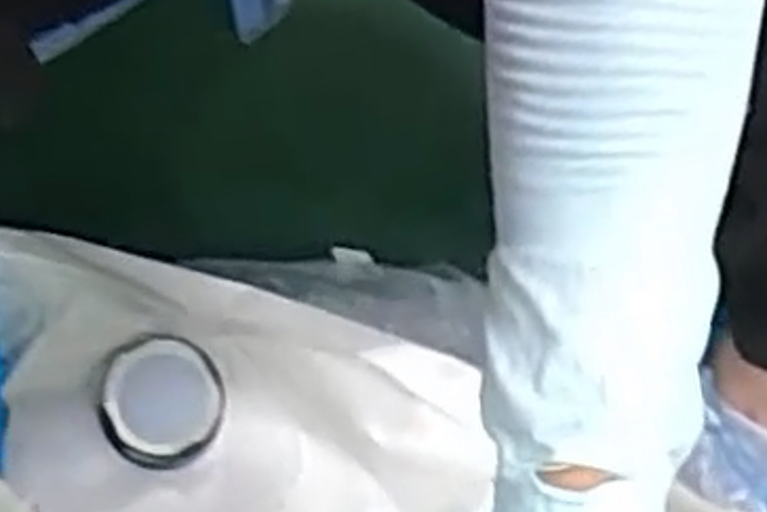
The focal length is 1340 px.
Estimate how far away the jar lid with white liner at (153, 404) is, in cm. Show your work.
Endpoints: (161, 335), (161, 472)
Actual size ≈ 7.5 cm
Apparent size = 472 − 335 = 137 px
Depth = focal length × actual size ÷ apparent size = 1340 × 7.5 ÷ 137 = 73.4 cm
